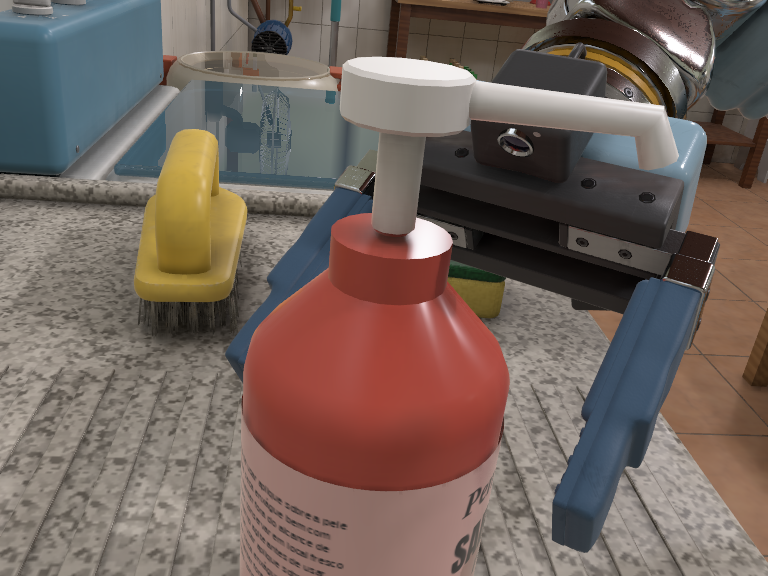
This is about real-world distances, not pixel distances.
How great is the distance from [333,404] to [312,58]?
410.9 centimetres

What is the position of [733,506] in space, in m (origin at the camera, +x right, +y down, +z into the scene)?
(0.773, 0.483, 1.582)

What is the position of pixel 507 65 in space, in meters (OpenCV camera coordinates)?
(0.039, -0.071, 0.227)

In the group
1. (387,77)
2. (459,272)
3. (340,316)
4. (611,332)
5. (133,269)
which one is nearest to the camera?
(387,77)

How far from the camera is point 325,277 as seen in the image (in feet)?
0.547

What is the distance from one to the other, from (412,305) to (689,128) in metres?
0.125

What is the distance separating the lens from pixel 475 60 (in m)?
4.100

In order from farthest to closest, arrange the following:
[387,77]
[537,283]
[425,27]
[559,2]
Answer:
[425,27] → [559,2] → [537,283] → [387,77]

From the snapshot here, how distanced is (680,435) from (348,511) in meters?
1.842

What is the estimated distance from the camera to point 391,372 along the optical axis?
0.152m

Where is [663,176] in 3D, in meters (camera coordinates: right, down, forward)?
(0.084, -0.034, 0.216)

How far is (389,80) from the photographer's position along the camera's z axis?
13.6 cm

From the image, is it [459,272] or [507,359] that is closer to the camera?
[507,359]

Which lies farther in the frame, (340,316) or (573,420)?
(573,420)

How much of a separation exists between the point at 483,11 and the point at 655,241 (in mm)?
3554

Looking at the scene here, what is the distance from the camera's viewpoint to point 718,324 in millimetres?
2402

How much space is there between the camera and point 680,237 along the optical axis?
214 millimetres

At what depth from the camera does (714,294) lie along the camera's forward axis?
2.625 meters

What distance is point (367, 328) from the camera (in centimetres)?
15.4

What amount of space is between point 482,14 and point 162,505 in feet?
11.690

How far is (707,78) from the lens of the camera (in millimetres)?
259

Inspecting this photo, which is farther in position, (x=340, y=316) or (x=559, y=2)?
(x=559, y=2)

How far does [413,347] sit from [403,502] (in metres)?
0.034
